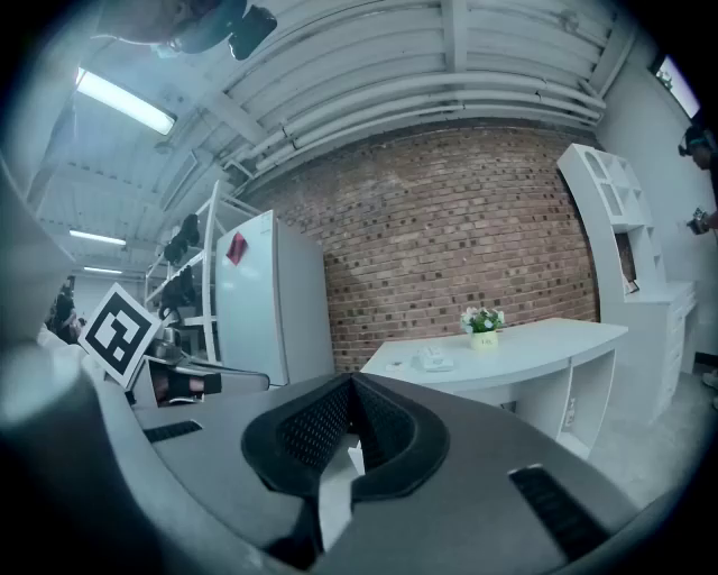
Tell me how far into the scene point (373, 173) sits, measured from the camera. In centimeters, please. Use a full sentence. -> In camera coordinates, point (373, 173) has a depth of 122.8 cm.
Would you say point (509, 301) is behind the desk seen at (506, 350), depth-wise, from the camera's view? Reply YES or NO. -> YES.
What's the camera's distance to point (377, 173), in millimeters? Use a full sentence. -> Point (377, 173) has a depth from the camera of 1217 mm.
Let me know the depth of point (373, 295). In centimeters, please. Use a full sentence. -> From where the picture was taken, point (373, 295) is about 117.6 cm away.
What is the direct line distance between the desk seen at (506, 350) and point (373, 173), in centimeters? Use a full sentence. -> Point (373, 173) lies at a distance from the desk seen at (506, 350) of about 146.0 cm.
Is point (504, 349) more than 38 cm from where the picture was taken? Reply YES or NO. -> YES.
